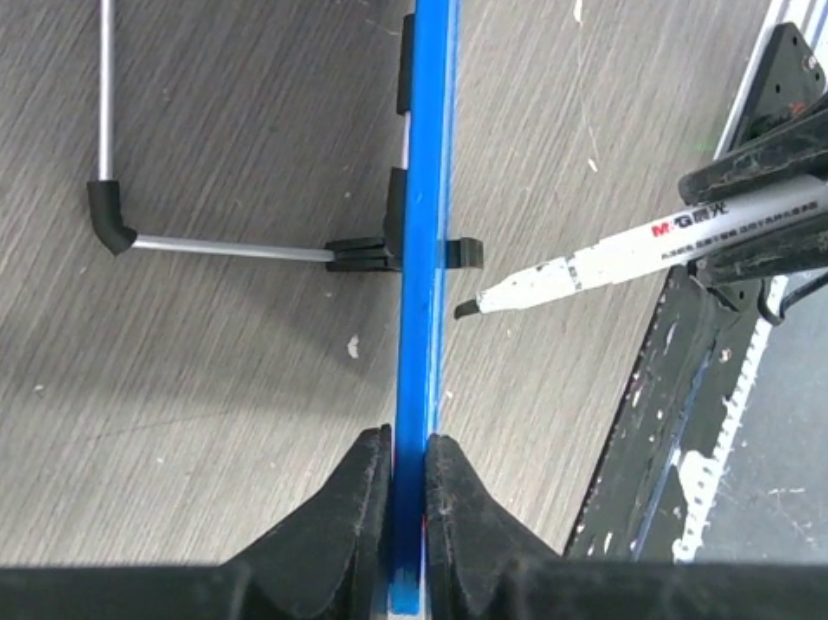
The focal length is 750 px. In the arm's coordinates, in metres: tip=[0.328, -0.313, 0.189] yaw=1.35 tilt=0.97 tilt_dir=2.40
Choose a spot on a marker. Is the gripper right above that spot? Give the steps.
Marker: pixel (657, 246)
Where the gripper would land: (147, 377)
Offset right in the image: about 0.044 m
Offset up in the image: about 0.040 m
Image right, in the arm's axes = (cos(yaw), sin(yaw)) = (cos(1.35), sin(1.35)) = (0.219, 0.976)
Image up, in the arm's axes = (-sin(yaw), cos(yaw)) = (-0.976, 0.219)
Move = offset right * image right + offset up * image up = 0.044 * (0.219, 0.976) + 0.040 * (-0.976, 0.219) = (-0.029, 0.052) m
Goal = tip + move = (0.328, -0.313) + (-0.029, 0.052) = (0.299, -0.261) m
Distance to move = sqrt((-0.029)^2 + 0.052^2) = 0.060 m
Lined up (within 0.02 m)? 0.060 >= 0.02, so no
